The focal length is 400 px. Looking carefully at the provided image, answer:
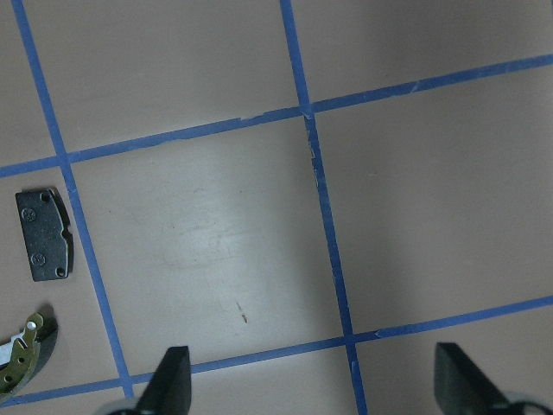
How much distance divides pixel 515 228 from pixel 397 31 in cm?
22.5

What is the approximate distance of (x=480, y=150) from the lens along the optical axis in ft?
1.270

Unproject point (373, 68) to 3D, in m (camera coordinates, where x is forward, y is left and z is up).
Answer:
(0.375, -0.089, 0.131)

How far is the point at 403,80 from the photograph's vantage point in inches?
14.83

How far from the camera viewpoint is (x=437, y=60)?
1.225 ft

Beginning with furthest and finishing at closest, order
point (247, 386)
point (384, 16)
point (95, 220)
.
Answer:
point (247, 386) → point (95, 220) → point (384, 16)

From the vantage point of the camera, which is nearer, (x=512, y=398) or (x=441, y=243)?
(x=441, y=243)

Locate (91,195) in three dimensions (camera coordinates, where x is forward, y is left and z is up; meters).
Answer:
(0.394, 0.185, 0.013)

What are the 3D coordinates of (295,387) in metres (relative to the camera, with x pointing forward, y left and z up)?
(0.428, -0.018, -0.191)

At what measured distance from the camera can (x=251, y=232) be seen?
0.401m

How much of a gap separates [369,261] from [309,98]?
17.2 centimetres

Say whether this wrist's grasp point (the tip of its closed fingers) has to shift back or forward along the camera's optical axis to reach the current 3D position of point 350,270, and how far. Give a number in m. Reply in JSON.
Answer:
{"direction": "forward", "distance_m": 0.247}

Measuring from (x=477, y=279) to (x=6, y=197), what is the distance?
479 mm

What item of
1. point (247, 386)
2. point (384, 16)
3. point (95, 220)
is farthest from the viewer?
point (247, 386)

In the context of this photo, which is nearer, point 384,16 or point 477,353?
point 384,16

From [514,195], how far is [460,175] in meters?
0.058

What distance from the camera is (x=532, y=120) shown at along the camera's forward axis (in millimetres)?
383

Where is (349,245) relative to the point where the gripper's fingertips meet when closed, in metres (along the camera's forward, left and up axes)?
(0.243, -0.059, 0.020)

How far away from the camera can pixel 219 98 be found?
37.9 centimetres

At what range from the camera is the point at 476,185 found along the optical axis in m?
0.393

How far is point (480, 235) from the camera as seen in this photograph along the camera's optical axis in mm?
401

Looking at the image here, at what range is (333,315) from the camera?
1.362 ft

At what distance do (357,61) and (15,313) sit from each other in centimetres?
42.6

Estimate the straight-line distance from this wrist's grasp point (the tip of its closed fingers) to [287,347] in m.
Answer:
0.275

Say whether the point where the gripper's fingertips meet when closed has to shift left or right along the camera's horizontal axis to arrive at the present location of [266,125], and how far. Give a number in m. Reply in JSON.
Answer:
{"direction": "left", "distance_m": 0.024}

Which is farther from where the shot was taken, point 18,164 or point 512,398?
point 512,398

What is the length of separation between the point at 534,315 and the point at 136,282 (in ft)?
1.355
